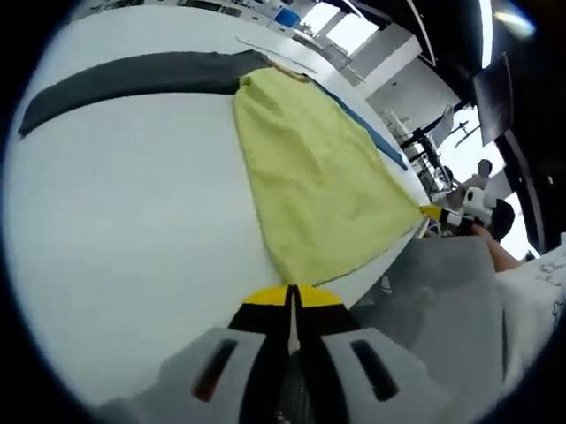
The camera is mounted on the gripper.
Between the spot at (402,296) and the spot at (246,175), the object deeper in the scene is the spot at (402,296).
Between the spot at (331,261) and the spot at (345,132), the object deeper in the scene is the spot at (345,132).
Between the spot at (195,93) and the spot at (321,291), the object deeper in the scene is the spot at (195,93).
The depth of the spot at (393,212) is 0.293m.
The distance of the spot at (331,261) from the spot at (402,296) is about 0.134m.
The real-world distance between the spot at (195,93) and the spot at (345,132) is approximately 0.269m.
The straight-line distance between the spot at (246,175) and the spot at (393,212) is 0.262m.
